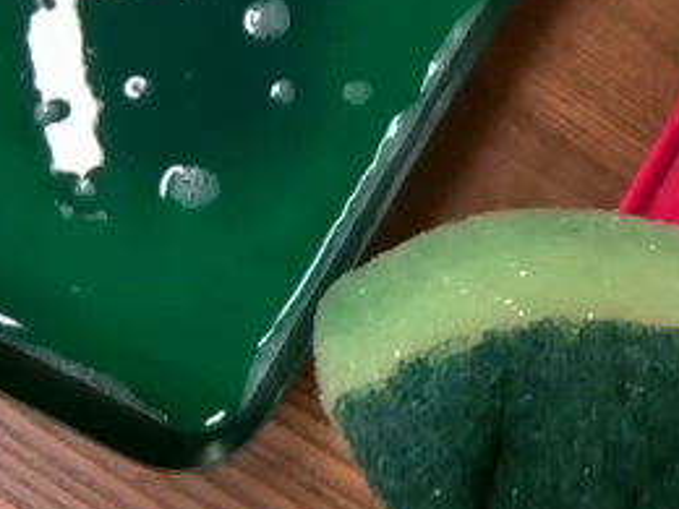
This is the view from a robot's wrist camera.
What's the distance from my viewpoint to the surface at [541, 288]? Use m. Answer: Depth: 0.075 m.
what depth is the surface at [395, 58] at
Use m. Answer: It's 0.299 m away.
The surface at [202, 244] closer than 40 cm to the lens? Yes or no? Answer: yes
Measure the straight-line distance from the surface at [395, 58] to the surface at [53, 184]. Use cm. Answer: About 11.6 cm apart.
